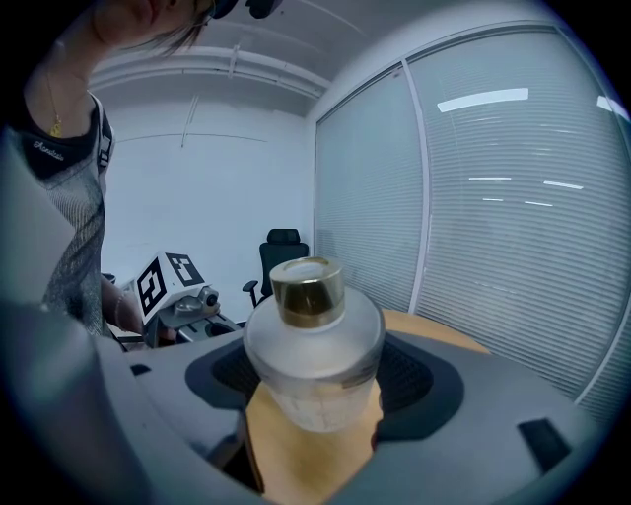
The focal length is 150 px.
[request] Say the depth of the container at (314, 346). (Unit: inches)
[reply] It's roughly 2.3 inches from the lens.
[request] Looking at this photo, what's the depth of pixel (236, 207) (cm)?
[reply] Pixel (236, 207) sits about 138.1 centimeters away.
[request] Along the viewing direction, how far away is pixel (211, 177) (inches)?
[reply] Depth: 47.4 inches.
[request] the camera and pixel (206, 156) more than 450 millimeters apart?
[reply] yes
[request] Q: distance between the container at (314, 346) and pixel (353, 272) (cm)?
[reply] approx 110.7 centimeters
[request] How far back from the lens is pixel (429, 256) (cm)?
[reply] The camera is 65.6 centimeters from pixel (429, 256).
